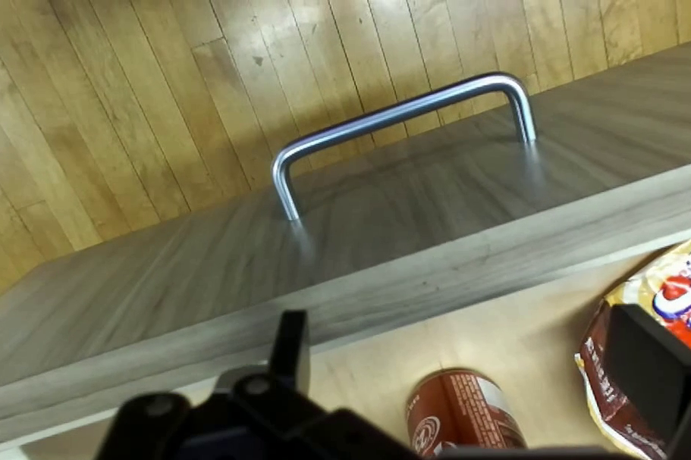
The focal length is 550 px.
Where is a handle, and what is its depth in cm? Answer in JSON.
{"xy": [488, 82], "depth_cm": 21.5}
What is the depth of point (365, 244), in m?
0.183
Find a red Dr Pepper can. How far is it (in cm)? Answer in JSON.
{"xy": [458, 414], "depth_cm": 27.2}
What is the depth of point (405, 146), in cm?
28.3
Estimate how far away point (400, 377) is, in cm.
30.9
